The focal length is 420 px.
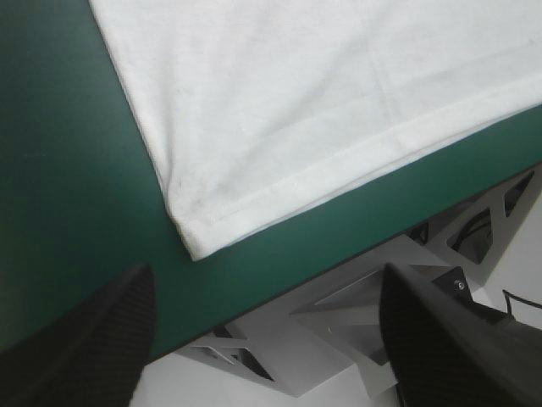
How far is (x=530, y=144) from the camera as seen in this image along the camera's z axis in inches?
12.49

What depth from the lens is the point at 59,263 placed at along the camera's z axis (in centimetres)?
21.6

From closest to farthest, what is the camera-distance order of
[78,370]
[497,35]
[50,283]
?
[78,370] → [50,283] → [497,35]

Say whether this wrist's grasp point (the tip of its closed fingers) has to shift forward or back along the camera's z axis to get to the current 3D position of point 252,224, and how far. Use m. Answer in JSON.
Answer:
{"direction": "forward", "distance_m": 0.125}

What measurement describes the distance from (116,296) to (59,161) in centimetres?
14.7

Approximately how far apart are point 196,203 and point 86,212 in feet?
0.186

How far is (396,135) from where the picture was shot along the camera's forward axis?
10.95 inches

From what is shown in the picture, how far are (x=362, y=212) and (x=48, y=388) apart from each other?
22.9cm

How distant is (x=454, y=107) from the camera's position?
0.961ft

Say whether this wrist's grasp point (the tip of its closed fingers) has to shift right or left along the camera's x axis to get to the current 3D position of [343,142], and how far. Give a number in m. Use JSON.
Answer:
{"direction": "right", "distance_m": 0.047}

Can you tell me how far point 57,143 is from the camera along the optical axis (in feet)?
0.711

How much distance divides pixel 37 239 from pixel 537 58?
0.357 metres

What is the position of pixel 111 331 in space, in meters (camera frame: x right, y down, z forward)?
(-0.033, 0.032, 0.090)

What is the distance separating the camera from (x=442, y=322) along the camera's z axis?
0.085m

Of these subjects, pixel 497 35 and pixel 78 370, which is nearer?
pixel 78 370

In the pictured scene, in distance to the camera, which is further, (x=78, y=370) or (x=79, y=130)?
(x=79, y=130)

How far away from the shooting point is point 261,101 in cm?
25.0

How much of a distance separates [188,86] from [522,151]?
0.819ft

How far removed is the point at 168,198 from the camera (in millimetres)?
233

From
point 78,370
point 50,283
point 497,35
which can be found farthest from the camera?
point 497,35

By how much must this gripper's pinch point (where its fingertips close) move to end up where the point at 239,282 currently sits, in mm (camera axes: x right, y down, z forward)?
(-18, 27, 127)

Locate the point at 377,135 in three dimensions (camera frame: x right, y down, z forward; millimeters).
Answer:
(72, -31, 274)

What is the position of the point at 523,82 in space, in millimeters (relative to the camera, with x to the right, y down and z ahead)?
(189, -74, 312)

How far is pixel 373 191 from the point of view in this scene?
275 millimetres

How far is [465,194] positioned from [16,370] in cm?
29.4

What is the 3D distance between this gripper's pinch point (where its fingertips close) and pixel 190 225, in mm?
123
